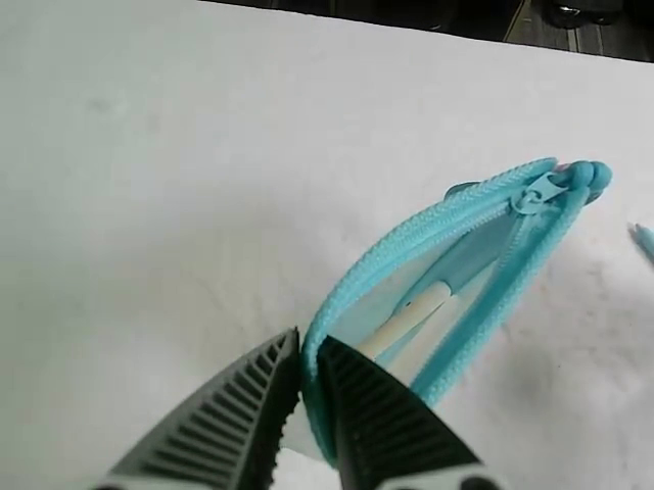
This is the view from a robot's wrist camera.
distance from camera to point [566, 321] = 13.5 inches.
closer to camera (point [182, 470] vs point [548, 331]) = Point [182, 470].
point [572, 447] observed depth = 12.1 inches.
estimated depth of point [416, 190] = 15.1 inches.
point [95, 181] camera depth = 15.0 inches.
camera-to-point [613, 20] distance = 52.5 inches.
